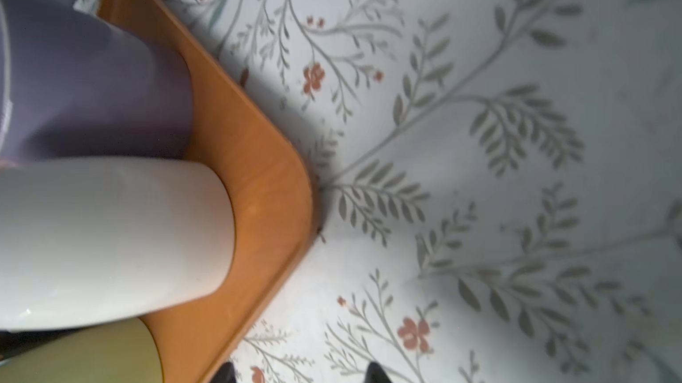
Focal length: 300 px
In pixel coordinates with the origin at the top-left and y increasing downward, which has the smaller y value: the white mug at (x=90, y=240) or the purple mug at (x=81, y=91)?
the purple mug
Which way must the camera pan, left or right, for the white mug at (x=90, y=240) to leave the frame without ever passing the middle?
right
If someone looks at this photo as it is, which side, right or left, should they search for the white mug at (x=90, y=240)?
left
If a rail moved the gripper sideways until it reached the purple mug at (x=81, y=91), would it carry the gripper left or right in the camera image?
left
